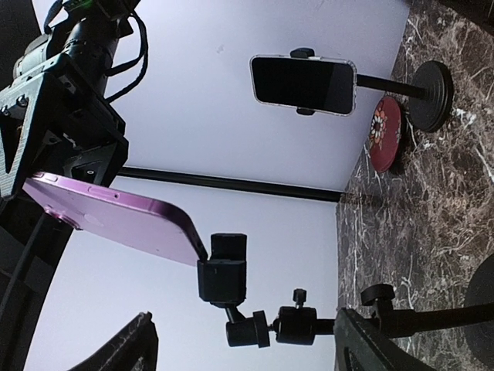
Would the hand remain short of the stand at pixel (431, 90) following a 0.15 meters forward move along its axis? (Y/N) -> Y
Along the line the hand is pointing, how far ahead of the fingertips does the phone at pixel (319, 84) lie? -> 0.274 meters or so.
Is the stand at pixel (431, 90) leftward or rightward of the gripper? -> Right for the stand at pixel (431, 90).
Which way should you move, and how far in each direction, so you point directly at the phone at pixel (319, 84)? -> Approximately 0.096 meters to the right and 0.080 meters up.
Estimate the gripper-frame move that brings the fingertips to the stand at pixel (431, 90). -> The hand-frame displacement from the fingertips to the stand at pixel (431, 90) is 0.268 meters to the right, 0.093 meters up and 0.264 meters forward.
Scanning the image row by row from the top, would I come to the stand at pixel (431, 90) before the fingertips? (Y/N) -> Y.
